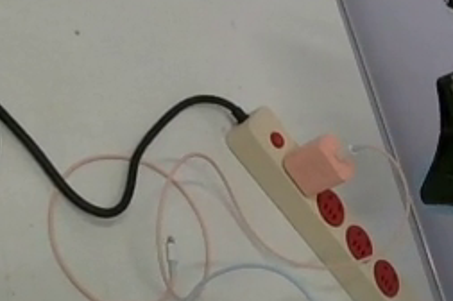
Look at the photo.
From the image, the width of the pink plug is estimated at 5 cm.
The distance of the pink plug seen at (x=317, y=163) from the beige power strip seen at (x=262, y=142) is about 5 cm.
